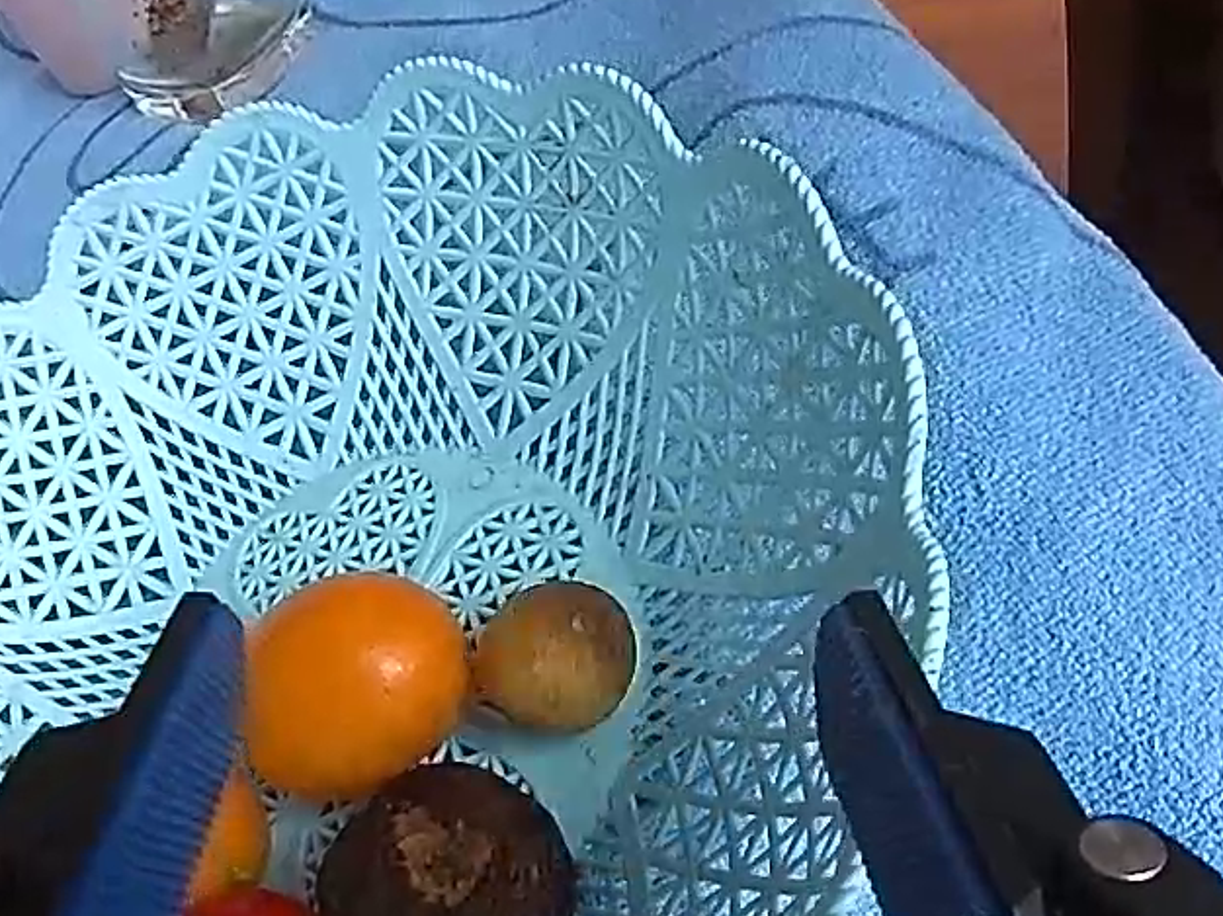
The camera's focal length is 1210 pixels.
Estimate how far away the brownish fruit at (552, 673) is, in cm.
20.6
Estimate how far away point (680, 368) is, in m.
0.215
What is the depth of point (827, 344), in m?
0.180
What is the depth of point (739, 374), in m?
0.202
